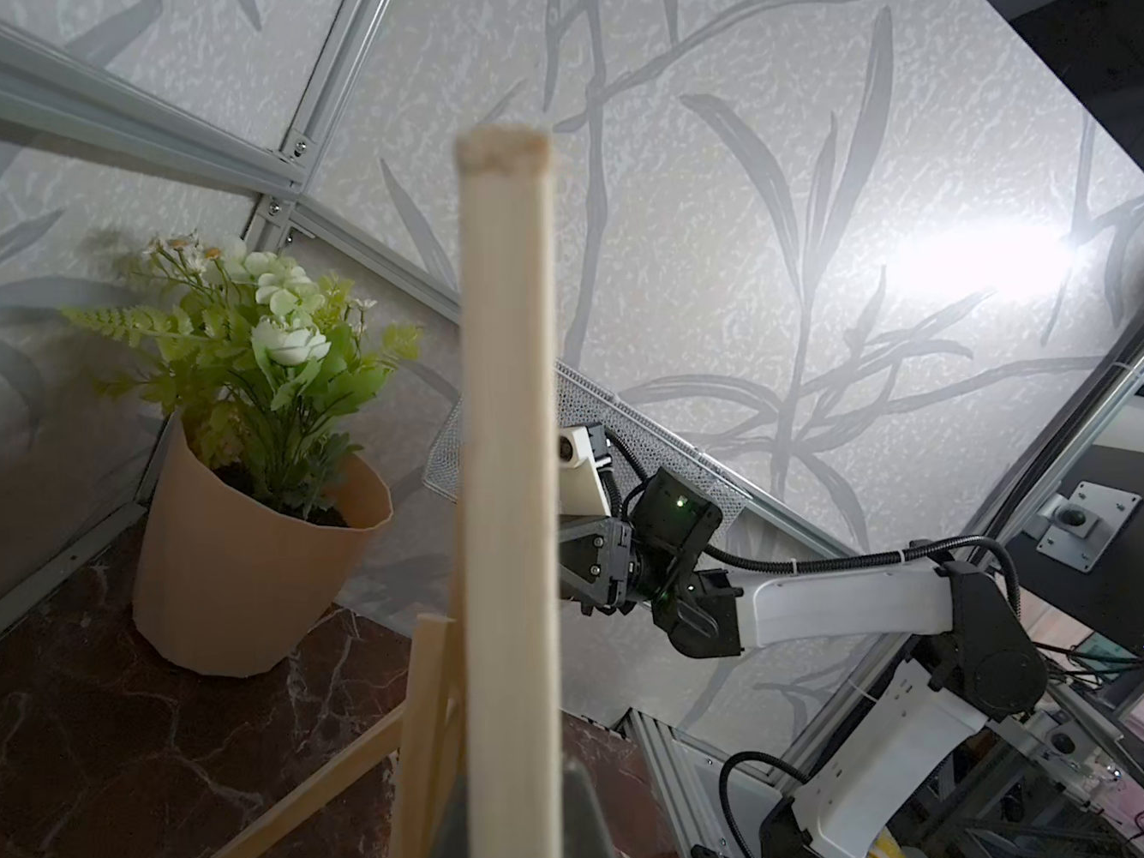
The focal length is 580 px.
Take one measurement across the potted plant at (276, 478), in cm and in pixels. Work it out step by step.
Real size ≈ 31.1 cm
Opposite edges: (224, 247), (310, 625)
Size in the image = √((310 − 224)² + (625 − 247)²) = 388 px
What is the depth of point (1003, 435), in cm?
81.9
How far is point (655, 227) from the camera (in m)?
0.691
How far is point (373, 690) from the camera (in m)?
0.626
